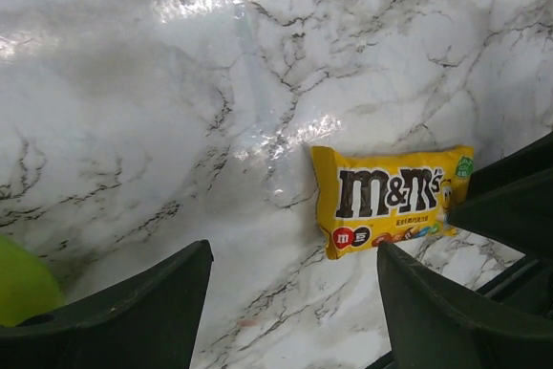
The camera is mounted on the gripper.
the green fruit lateral side relative to the gripper	left
fingertip-to-yellow packet @ 395,198 lateral offset (inches)	2 right
camera range to the green fruit (inches)	5
